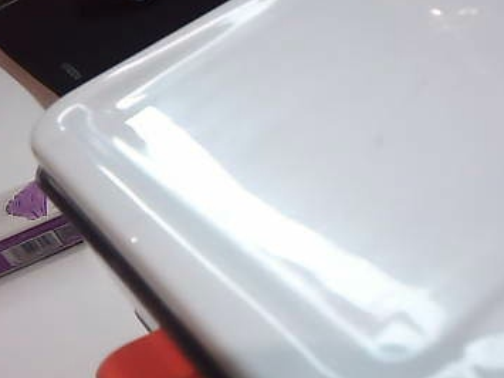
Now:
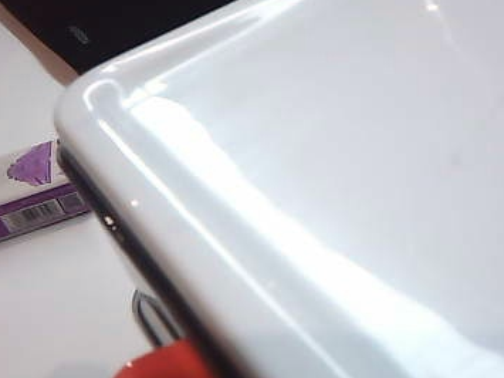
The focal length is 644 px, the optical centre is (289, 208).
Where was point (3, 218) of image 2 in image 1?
[4, 252]
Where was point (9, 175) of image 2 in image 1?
[7, 211]
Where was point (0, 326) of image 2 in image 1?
[6, 356]
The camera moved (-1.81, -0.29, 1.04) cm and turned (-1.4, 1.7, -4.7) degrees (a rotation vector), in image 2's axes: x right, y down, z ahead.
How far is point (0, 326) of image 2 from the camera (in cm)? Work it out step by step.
In image 1: (6, 356)
Lens distortion: small
Without the rotation = (6, 356) rotated by (1.4, -1.7, 4.7) degrees = (-26, 317)
Disparity in x = -26 - 0 = -26 px
Pixels from centre = -26 - 289 = -315 px
Depth = (focal length * move right - pixels from centre * move ahead) / disparity = (644 * (-1.81) - (-315) * 1.04) / (-26) = (-1165.64 - (-327.6)) / (-26) = -838.04 / (-26) = 32.2 cm
